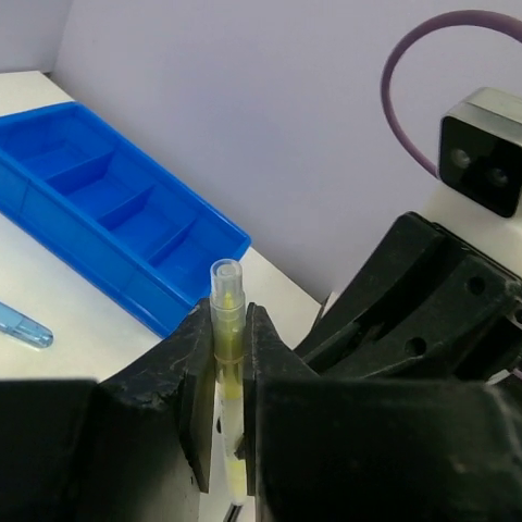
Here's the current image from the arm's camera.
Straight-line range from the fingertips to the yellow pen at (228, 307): 29 mm.
